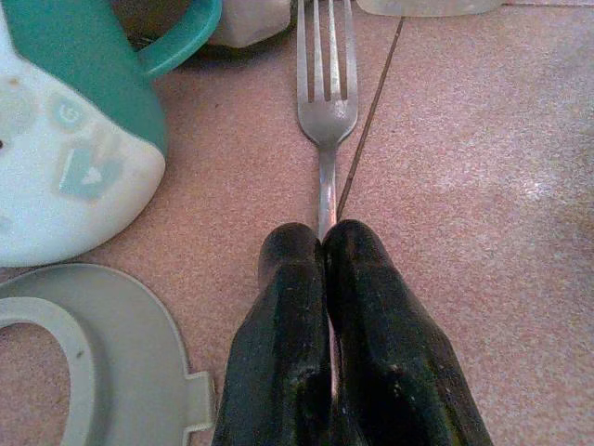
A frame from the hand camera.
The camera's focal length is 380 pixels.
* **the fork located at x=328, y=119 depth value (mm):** 137
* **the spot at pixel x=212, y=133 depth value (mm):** 142
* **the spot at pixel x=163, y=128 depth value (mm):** 113
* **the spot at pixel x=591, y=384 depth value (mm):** 83
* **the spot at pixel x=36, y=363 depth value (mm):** 101
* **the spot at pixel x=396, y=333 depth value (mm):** 61
